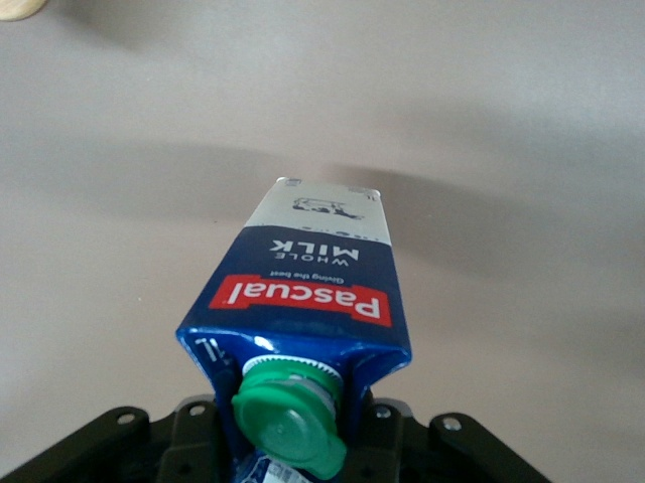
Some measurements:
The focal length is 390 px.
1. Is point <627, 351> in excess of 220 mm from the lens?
yes
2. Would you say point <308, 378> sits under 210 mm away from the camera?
yes
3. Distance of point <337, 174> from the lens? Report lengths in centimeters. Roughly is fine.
approx. 42 cm
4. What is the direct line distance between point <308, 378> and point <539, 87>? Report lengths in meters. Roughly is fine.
approx. 0.39 m
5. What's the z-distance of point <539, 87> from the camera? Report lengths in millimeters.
approx. 376 mm
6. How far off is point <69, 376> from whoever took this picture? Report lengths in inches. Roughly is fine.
approx. 22 in
